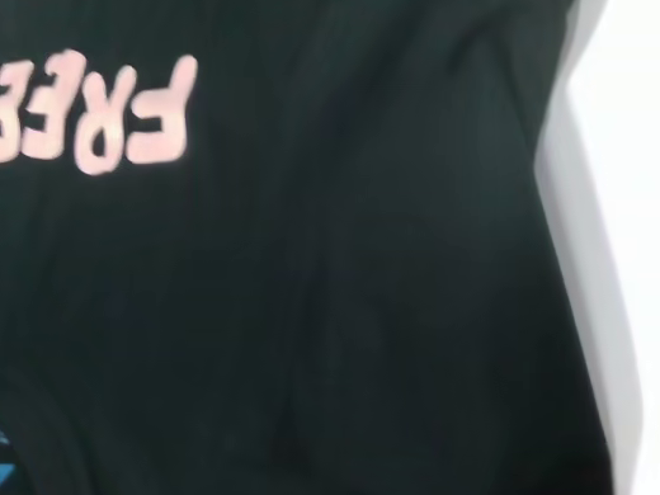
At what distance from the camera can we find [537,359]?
21.9 centimetres

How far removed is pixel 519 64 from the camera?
0.244 meters

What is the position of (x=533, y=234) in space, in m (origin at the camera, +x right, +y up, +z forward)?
(0.061, 0.004, 0.228)

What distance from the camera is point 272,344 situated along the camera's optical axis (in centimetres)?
27.3

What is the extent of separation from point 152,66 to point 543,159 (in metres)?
0.188

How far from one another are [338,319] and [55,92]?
20.8 centimetres

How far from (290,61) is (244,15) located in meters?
0.037

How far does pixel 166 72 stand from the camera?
13.39 inches

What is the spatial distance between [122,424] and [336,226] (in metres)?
0.119

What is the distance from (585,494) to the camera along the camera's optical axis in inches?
8.01

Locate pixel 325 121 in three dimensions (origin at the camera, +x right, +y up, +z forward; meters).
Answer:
(-0.002, 0.046, 0.283)

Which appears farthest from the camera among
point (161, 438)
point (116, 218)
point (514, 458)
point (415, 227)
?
point (116, 218)

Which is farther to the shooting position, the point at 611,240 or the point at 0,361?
the point at 0,361

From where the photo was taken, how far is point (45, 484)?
1.052ft

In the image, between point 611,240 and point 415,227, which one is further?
point 415,227

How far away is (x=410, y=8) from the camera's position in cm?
27.2

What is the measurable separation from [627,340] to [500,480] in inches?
2.09

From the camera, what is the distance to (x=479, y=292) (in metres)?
0.233

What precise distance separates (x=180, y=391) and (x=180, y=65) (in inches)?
5.49

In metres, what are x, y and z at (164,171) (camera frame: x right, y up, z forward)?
(-0.069, 0.032, 0.326)

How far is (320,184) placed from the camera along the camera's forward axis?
0.278 m

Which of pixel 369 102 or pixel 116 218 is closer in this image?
pixel 369 102

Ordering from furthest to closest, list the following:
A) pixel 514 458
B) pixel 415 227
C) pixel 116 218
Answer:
pixel 116 218 > pixel 415 227 > pixel 514 458
